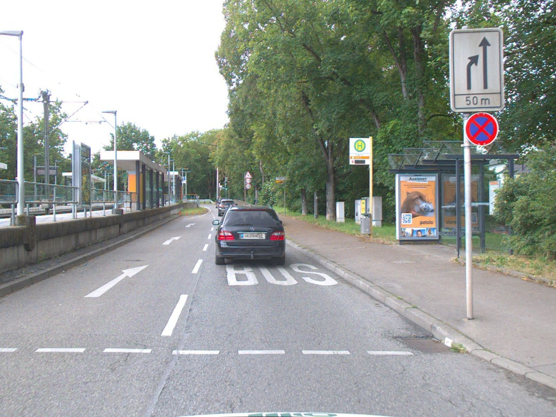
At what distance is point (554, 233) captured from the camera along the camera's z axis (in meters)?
12.0

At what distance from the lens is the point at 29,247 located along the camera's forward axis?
1172 centimetres

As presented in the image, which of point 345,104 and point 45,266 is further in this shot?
point 345,104

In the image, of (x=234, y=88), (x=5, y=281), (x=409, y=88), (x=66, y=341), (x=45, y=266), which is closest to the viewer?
(x=66, y=341)

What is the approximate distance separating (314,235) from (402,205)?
6.42 m

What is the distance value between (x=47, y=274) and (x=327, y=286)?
5738 millimetres

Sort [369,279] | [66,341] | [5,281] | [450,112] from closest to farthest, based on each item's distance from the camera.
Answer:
[66,341], [5,281], [369,279], [450,112]

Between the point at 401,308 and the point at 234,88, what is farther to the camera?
the point at 234,88

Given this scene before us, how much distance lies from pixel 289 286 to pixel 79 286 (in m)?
3.95

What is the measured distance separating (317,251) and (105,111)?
1112 centimetres

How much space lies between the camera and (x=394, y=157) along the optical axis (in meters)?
22.2

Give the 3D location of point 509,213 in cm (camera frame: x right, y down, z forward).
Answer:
(537, 12, 1316)

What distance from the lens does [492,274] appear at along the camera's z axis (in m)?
11.1

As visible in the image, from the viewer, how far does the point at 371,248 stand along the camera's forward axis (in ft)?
56.4

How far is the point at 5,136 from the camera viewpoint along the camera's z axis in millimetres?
70749

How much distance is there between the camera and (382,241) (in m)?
19.5

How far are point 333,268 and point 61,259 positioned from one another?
6.59 meters

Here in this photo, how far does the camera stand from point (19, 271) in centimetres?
1097

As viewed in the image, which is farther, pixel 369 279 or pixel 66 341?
pixel 369 279

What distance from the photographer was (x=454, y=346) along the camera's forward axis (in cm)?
652

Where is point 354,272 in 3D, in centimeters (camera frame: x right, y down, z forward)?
(164, 130, 1199)

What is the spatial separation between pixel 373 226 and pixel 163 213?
18.9 m

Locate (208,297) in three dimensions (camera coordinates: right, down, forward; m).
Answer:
(-1.17, 1.43, 9.41)
